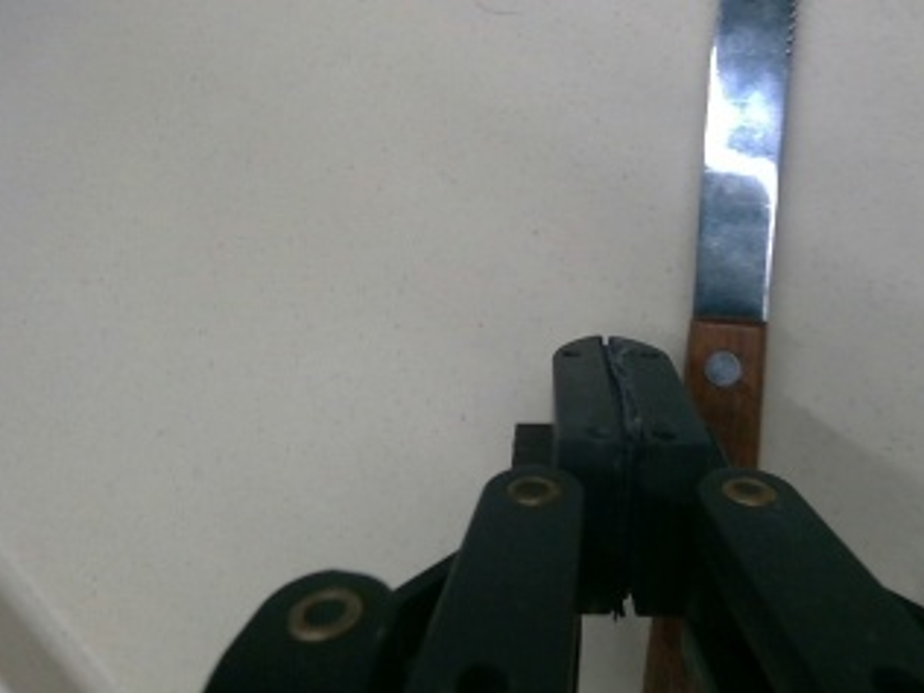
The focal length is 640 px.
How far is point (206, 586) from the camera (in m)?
0.138
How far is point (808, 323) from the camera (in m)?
0.116
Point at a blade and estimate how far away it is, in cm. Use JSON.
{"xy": [747, 80], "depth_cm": 12.6}
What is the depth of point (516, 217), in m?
0.135
